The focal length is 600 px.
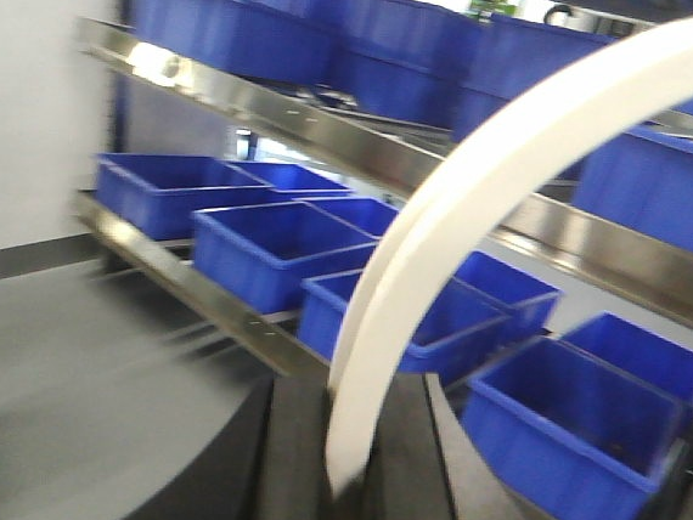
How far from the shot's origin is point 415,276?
0.086 m

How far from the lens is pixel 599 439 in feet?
4.807

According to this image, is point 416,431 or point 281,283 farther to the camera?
point 281,283

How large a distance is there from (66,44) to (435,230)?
2.011 meters

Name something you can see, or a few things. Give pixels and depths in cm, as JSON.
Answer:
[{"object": "white curved PVC pipe", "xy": [429, 229], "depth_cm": 8.5}]

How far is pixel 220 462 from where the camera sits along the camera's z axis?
8.3 cm

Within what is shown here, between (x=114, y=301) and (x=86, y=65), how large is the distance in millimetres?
787

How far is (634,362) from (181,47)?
1528 mm

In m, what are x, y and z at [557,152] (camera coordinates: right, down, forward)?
(0.028, -0.015, 0.082)

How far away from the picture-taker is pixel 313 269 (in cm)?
155.7

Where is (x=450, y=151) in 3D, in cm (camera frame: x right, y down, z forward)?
(22.9, -24.1, 132.5)

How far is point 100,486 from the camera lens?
1421mm

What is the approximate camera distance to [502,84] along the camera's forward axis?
148.9cm

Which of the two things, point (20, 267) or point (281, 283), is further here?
point (20, 267)

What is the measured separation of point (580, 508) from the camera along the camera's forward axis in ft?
3.691

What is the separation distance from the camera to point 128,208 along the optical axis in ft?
5.768

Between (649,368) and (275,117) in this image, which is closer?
(275,117)

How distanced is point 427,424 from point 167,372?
1.835m
